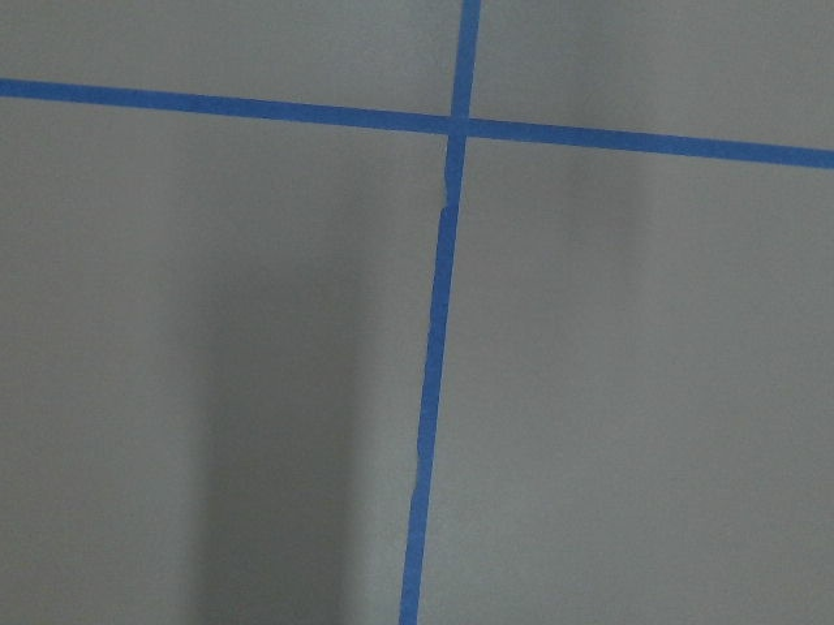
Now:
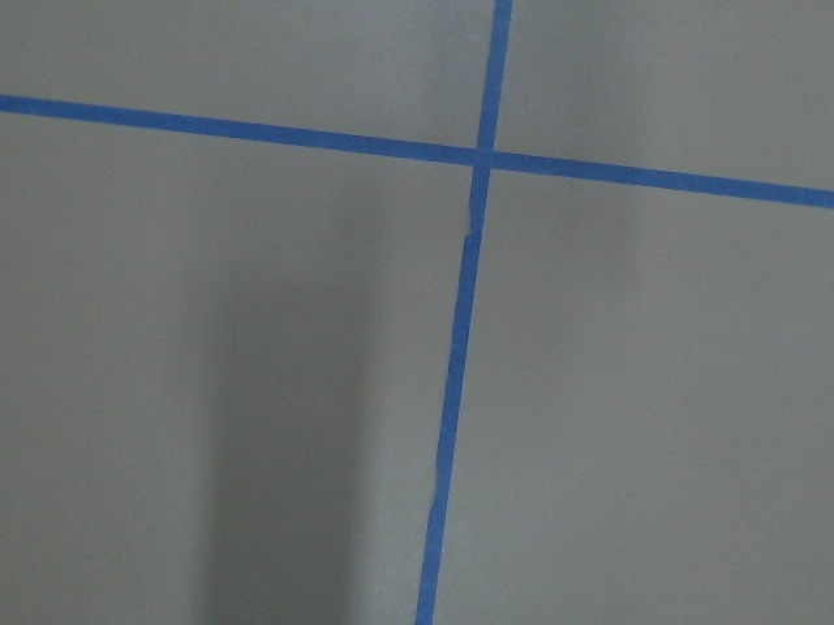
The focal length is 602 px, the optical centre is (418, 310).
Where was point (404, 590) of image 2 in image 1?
[387, 579]
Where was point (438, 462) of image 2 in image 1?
[419, 447]
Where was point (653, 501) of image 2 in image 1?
[644, 482]
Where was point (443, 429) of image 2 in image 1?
[423, 412]
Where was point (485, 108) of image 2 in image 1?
[459, 72]
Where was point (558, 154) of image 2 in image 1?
[537, 119]
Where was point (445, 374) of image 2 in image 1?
[423, 355]
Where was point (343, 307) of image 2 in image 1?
[315, 288]
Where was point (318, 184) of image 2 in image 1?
[285, 158]
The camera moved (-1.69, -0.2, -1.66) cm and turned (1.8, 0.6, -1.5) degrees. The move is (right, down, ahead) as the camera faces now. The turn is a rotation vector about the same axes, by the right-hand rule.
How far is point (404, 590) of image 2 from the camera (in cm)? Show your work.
Same point in image 1: (387, 579)
Lens distortion: small
With the camera's turn undone = (387, 579) rotated by (-1.8, -0.6, 1.5) degrees = (373, 601)
Disparity in x = 373 - 404 = -31 px
Pixels from centre = 373 - 418 = -45 px
Depth = (focal length * move right - pixels from centre * move ahead) / disparity = (602 * (-1.69) - (-45) * (-1.66)) / (-31) = (-1017.38 - 74.7) / (-31) = -1092.08 / (-31) = 35.2 cm
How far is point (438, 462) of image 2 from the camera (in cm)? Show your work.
Same point in image 1: (419, 447)
Lens distortion: small
With the camera's turn undone = (419, 447) rotated by (-1.8, -0.6, 1.5) degrees = (409, 467)
Disparity in x = 409 - 438 = -29 px
Pixels from centre = 409 - 418 = -9 px
Depth = (focal length * move right - pixels from centre * move ahead) / disparity = (602 * (-1.69) - (-9) * (-1.66)) / (-29) = (-1017.38 - 14.94) / (-29) = -1032.32 / (-29) = 35.6 cm
